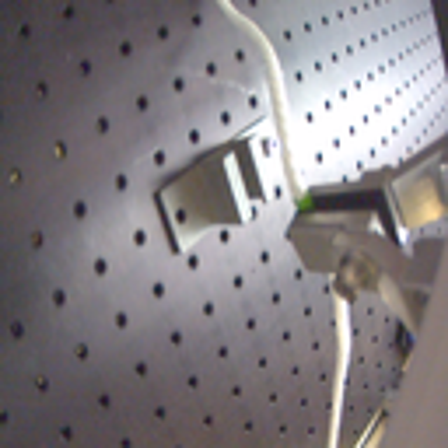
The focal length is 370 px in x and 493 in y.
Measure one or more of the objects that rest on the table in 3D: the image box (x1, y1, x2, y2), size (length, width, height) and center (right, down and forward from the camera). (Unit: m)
1. grey metal bracket: [158, 119, 280, 252]; [0.089, 0.034, 0.030]; [0.008, -0.019, 0.213] m

